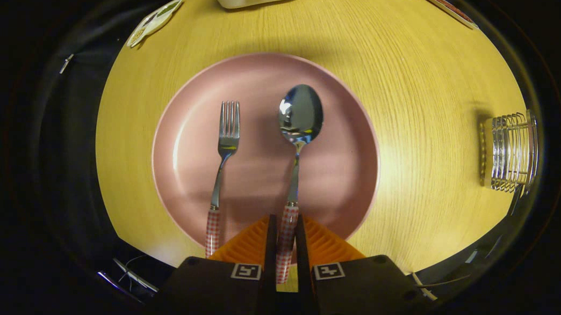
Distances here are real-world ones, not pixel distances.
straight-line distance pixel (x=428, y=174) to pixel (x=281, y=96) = 175 mm
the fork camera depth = 159 mm
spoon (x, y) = (x=299, y=128)
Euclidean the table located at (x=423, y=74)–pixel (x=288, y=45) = 157 mm
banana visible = no
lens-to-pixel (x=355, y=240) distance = 152 mm
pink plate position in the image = (x=339, y=176)
